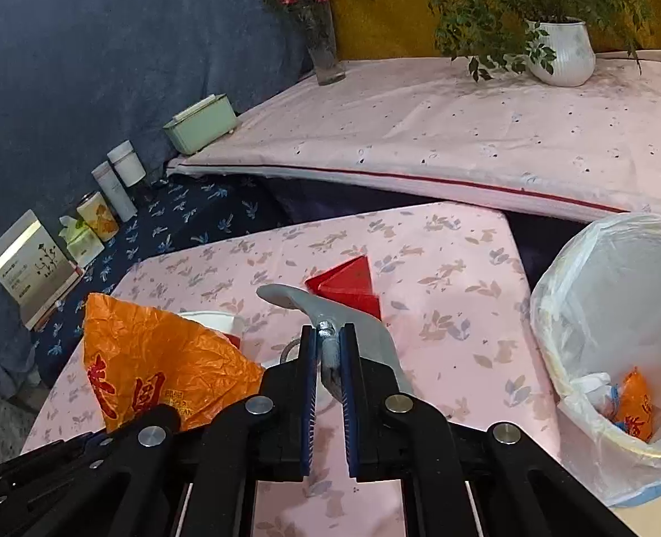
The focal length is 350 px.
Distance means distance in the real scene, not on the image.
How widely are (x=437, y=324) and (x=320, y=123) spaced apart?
0.577m

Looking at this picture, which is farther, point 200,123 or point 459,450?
point 200,123

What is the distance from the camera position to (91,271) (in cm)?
73.7

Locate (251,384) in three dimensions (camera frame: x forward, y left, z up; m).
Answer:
(0.182, 0.043, -0.064)

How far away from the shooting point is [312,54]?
1002mm

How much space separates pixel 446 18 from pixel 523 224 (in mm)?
483

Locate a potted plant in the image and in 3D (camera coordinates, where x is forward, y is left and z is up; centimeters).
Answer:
(560, 49), at (45.3, -44.0, 40.9)

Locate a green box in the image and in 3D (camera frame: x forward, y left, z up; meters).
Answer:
(201, 130), at (0.865, 0.359, 0.379)

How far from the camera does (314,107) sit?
0.839m

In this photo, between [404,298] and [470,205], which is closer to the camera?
[404,298]

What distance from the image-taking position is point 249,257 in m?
0.483

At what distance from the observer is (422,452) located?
2.55 inches

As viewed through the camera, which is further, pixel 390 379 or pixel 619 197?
pixel 619 197

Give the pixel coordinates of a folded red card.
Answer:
(347,287)

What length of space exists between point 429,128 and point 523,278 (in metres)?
0.329

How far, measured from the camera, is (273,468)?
0.226 ft

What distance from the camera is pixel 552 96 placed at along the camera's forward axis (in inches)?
19.43

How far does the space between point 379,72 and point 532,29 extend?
1.871ft

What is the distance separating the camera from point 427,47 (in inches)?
36.02

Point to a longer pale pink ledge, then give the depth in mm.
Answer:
[495,144], 419 mm

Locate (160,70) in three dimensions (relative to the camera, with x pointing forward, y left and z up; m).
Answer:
(0.840, 0.519, 0.594)
